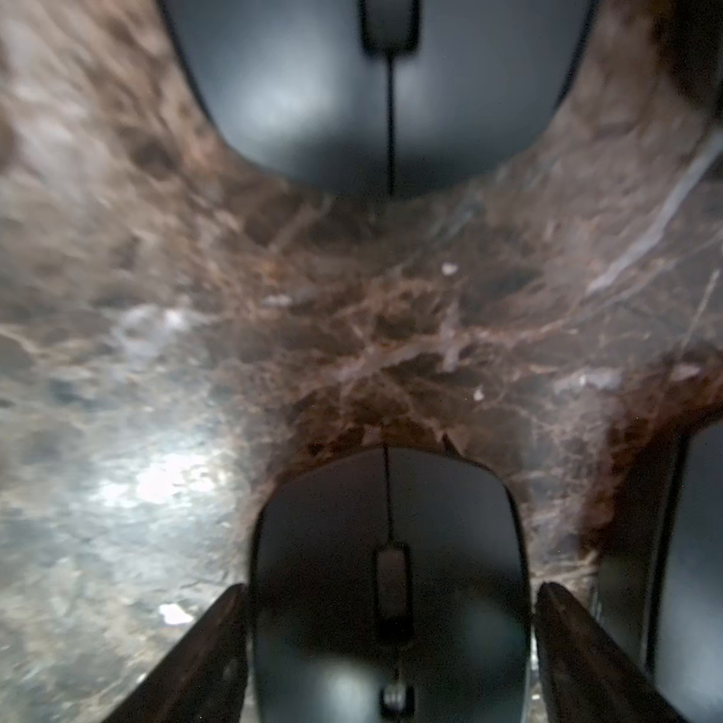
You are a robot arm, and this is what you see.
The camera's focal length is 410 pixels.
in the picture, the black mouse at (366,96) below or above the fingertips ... above
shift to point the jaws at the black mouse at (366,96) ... 0.1 in to the left / 3.7 in up
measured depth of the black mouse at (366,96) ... 2.0 in
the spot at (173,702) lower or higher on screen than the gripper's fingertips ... lower
